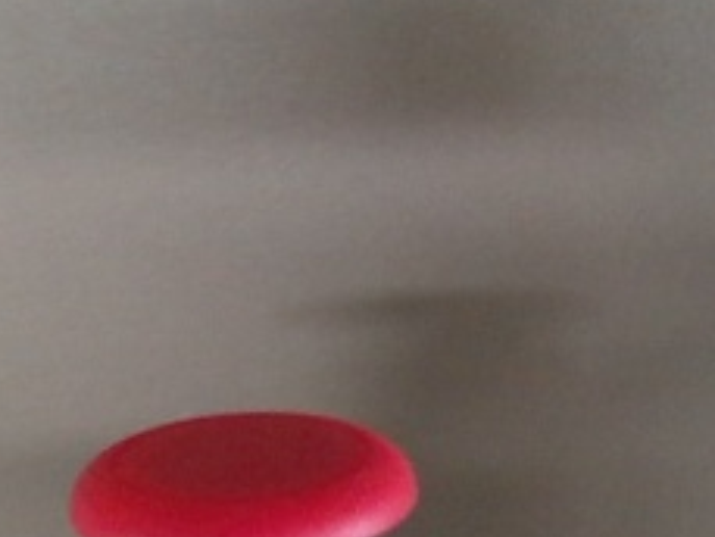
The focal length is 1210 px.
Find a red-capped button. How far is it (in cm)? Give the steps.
Location: (241, 501)
Edge pixels: (73, 505), (413, 505)
Apparent size = 413 - 73 = 340 px
True size: about 3.8 cm
Depth = focal length * true size / apparent size = 1210 * 3.8 / 340 = 13.5 cm
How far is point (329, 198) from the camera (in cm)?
23.0
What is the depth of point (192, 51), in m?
0.224
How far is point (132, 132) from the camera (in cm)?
23.0
